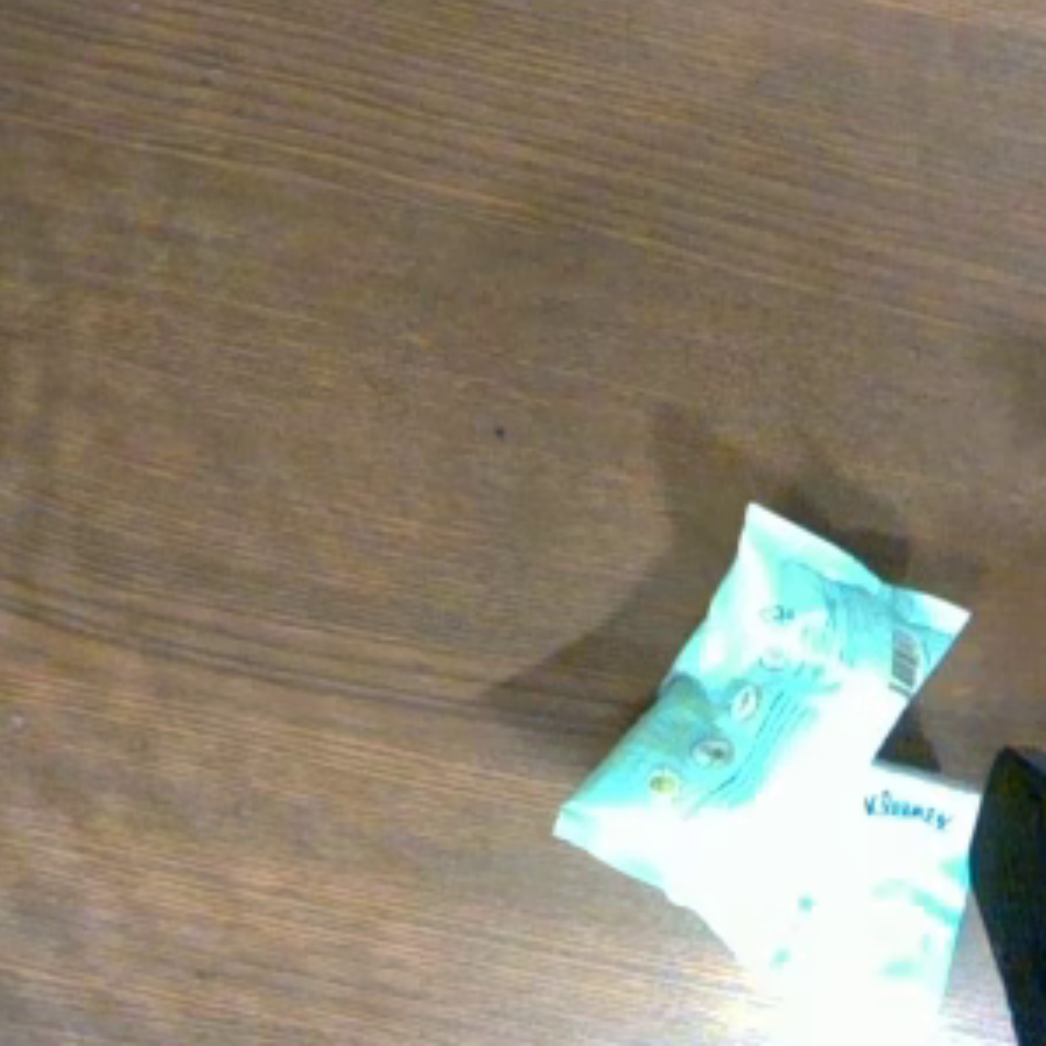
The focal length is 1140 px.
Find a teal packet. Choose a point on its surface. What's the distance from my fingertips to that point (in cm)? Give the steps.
Where the fingertips would meet: at (412, 821), depth ≈ 9.5 cm
Teal packet: at (718, 795), depth ≈ 33.7 cm
Ahead = object depth - fingertip depth = 33.7 - 9.5 = 24.2 cm
Right of the fingertips ≈ 8.8 cm
Down from the fingertips ≈ 7.8 cm
Total distance = sqrt(ahead^2 + right^2 + down^2) = sqrt(24.2^2 + 8.8^2 + 7.8^2) = 26.9 cm
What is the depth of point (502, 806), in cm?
37.2
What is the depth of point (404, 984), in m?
0.367
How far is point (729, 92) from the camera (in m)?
0.391
